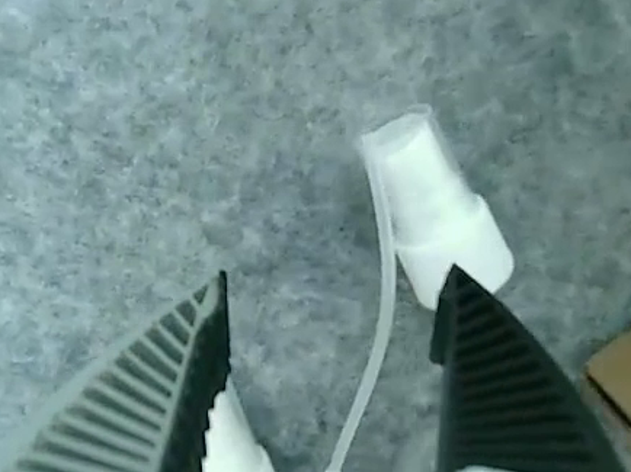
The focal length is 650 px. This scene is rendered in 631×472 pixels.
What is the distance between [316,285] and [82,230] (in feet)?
0.188

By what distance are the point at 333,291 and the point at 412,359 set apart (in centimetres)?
2.9

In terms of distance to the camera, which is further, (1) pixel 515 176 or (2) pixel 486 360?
(1) pixel 515 176

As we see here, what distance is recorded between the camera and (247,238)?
6.18 inches

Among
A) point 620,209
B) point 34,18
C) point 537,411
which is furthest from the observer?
point 620,209

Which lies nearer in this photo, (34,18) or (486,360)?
(486,360)

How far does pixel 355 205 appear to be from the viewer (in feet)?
0.516

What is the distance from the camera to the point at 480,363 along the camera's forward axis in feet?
0.333

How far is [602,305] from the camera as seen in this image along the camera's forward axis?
0.173m

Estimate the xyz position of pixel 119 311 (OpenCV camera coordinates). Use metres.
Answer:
(-0.048, 0.018, 0.159)

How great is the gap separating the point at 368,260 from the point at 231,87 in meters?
0.053

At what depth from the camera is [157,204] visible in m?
0.152

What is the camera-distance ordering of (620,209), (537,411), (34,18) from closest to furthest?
(537,411) → (34,18) → (620,209)

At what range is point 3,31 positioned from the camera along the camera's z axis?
0.448 feet

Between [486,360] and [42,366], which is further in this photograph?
[42,366]

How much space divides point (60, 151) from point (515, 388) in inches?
4.23

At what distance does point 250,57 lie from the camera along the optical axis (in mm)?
144

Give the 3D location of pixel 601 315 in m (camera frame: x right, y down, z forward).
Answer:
(0.075, 0.021, 0.174)

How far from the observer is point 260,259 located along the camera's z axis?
0.521ft

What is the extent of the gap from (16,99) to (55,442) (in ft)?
0.276

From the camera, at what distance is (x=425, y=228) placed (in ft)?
0.478

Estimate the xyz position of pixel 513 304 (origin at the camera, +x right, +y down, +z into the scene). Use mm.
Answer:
(51, 18, 170)

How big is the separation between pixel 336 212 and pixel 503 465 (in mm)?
84
